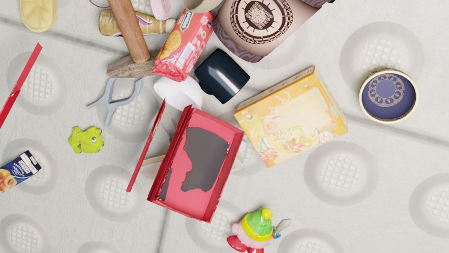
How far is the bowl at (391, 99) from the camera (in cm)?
98.7
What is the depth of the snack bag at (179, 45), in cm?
101.0
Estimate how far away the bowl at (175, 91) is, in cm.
107.1
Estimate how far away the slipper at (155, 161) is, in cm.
113.0
